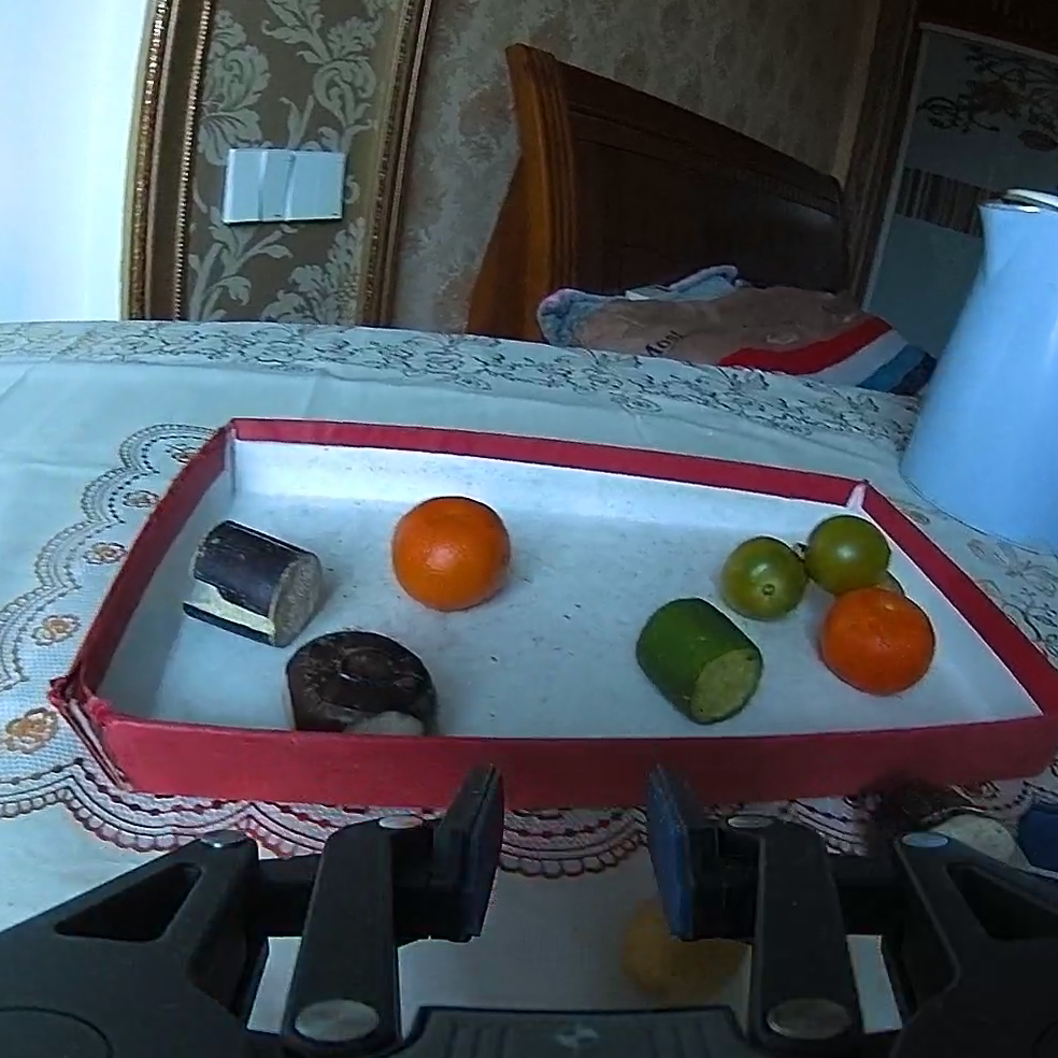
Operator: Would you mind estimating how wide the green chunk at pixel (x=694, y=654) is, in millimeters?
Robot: 42 mm
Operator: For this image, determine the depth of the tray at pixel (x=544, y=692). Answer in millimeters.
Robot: 260 mm
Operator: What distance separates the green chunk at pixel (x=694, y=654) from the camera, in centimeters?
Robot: 24.5 cm
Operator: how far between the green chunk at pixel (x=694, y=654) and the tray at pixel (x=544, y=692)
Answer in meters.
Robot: 0.050 m
